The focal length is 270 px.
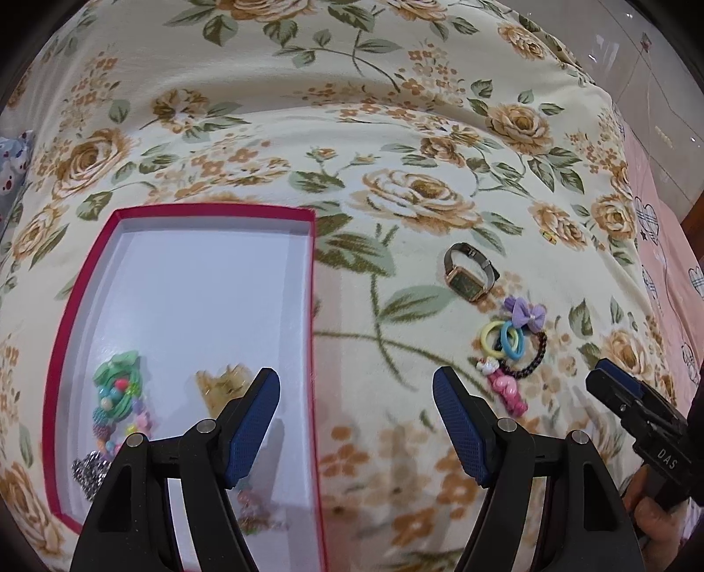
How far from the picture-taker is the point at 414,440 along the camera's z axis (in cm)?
16.4

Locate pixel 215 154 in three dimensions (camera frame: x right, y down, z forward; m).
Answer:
(-0.194, -0.203, 0.297)

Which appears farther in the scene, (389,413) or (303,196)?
(303,196)

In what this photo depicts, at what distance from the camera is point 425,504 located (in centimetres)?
13.7

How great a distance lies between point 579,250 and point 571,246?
0.075 feet

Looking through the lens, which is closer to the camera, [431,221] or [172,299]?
[172,299]

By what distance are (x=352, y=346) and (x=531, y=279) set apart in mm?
227

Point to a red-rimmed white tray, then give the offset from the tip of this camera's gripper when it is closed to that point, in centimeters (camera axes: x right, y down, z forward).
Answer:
[220, 293], offset (-10.9, -4.1, 6.7)

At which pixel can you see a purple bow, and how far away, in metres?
[526,313], 0.219 metres

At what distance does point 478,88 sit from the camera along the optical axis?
1.288ft

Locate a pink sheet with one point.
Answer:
(669, 247)

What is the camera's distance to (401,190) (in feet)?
0.99

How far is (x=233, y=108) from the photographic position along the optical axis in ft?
1.09

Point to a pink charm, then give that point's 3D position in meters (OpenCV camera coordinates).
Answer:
(511, 390), at (0.124, 0.071, 0.184)

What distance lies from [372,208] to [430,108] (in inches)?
12.92

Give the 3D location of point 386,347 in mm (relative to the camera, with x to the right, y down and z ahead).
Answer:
(23, 35, 203)

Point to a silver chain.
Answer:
(90, 473)

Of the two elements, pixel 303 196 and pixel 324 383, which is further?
pixel 303 196

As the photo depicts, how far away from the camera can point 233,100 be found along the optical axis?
322 mm

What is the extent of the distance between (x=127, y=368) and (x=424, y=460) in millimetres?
218

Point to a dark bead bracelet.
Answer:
[530,361]

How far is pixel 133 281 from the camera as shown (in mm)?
181

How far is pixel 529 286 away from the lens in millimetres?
264
